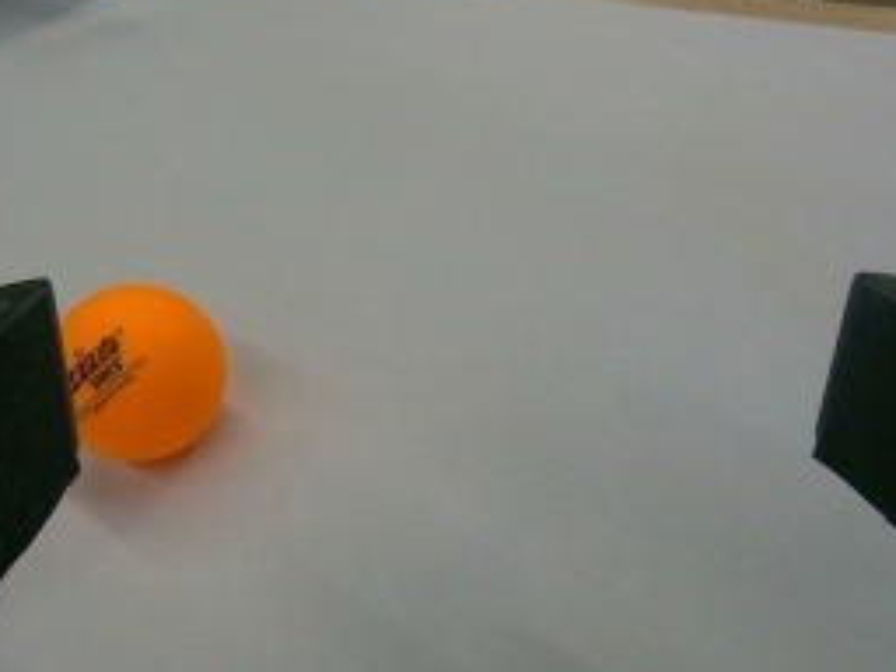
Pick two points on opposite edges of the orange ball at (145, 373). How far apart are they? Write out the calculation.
True size ≈ 3.8 cm
Endpoints: (145, 285), (145, 460)
Size in pixels = 460 - 285 = 175 px
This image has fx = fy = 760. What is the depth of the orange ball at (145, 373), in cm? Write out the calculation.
Distance from the camera = focal length × true size / size in pixels = 760 × 3.8 / 175 = 16.5 cm
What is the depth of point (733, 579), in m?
0.145
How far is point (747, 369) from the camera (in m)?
0.187
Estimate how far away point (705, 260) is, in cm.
22.2
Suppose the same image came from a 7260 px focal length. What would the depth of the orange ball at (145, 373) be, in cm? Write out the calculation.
Distance from the camera = focal length × true size / size in pixels = 7260 × 3.8 / 175 = 157.6 cm
